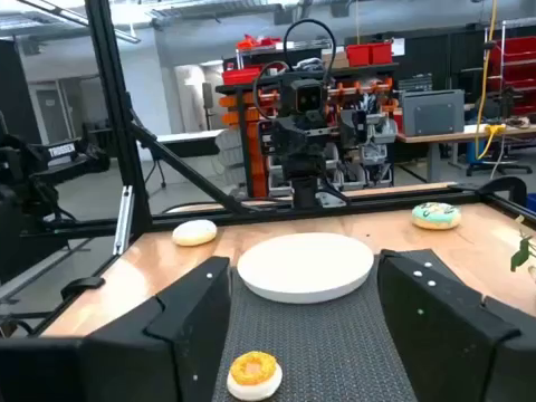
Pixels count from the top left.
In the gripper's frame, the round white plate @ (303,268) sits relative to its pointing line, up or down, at 213 mm down.
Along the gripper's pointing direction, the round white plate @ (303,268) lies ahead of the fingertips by 359 mm.
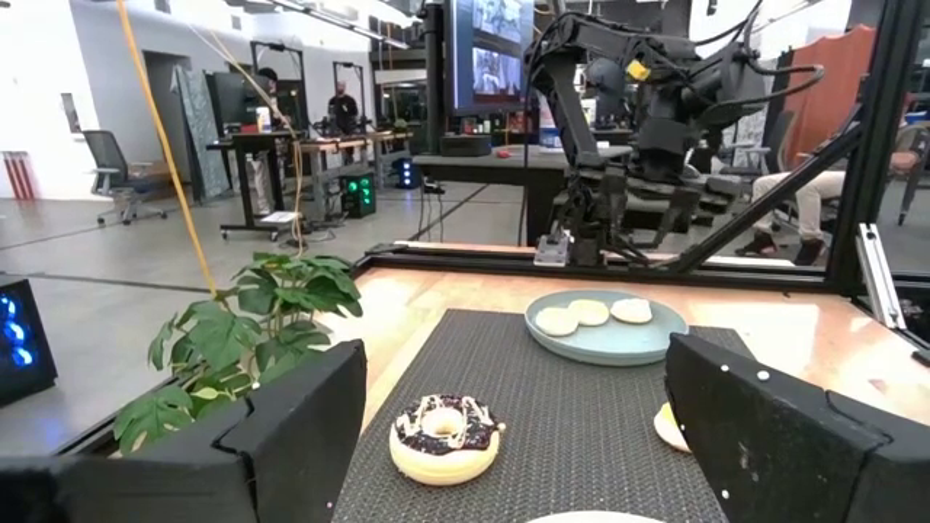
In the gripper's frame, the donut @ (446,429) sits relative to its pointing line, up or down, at 180 mm down.
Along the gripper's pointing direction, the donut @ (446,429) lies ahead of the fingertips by 194 mm.
